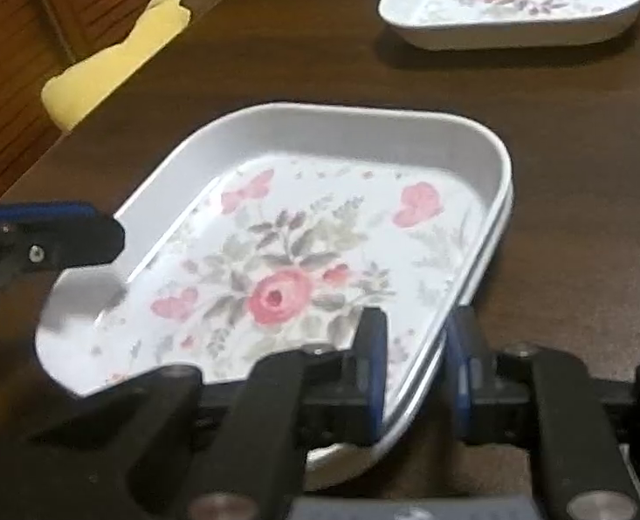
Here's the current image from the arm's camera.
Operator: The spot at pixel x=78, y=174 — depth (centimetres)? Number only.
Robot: 35.2
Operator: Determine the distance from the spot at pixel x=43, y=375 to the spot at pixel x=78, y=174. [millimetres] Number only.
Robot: 148
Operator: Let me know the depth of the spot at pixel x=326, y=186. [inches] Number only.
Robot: 9.0
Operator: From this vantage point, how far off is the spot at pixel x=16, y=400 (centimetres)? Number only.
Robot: 23.3
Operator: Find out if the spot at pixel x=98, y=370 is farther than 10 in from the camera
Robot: no
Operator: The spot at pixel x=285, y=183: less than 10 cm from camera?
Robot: no
